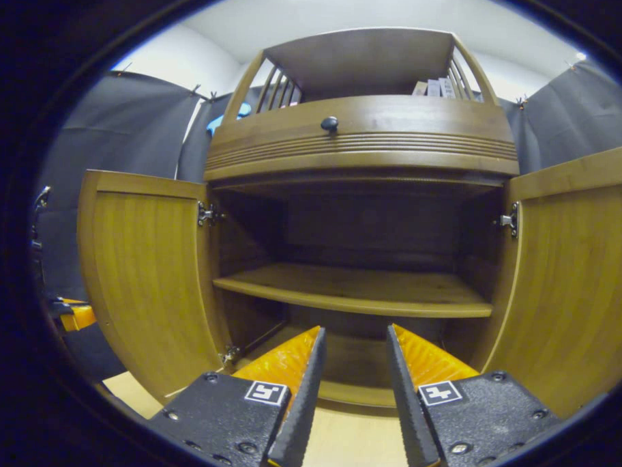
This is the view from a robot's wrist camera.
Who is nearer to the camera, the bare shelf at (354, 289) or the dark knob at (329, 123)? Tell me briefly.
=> the dark knob
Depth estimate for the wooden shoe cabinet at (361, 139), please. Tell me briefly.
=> Its depth is about 278 mm.
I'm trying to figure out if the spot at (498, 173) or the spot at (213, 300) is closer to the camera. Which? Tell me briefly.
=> The nearer one is the spot at (498, 173).
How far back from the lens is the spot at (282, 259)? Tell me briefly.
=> About 668 mm.
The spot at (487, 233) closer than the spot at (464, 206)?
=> Yes.
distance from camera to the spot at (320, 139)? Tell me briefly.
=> The depth is 302 mm.
